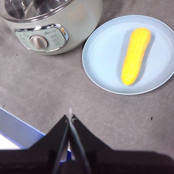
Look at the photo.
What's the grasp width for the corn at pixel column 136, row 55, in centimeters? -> Approximately 3.4 centimeters.
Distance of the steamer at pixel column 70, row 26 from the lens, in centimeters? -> Approximately 34.8 centimeters.
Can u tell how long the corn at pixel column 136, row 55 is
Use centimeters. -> Approximately 13.1 centimeters.
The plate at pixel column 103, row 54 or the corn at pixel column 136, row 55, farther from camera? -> The plate.
